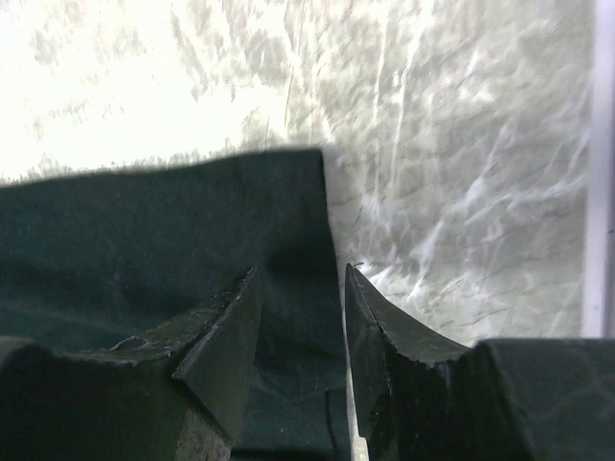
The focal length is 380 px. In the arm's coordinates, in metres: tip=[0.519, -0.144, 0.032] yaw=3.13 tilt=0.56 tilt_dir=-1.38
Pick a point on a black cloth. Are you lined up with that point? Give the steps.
Black cloth: pixel (110, 254)
Spot straight below the gripper: (307, 261)
Offset right in the picture ≈ -0.091 m
Offset up in the picture ≈ -0.001 m
Picture right, in the arm's axes = (cos(yaw), sin(yaw)) = (cos(3.13), sin(3.13)) = (-1.000, 0.012)
Picture up, in the arm's axes = (-sin(yaw), cos(yaw)) = (-0.012, -1.000)
Move = offset right · picture right + offset up · picture up = -0.091 · (-1.000, 0.012) + (-0.001) · (-0.012, -1.000) = (0.091, 0.000) m
Target = tip + move = (0.519, -0.144) + (0.091, 0.000) = (0.610, -0.144) m
Distance to move = √(0.091² + 0.000²) = 0.091 m
Lined up (within 0.02 m)? 0.091 ≥ 0.02, so no
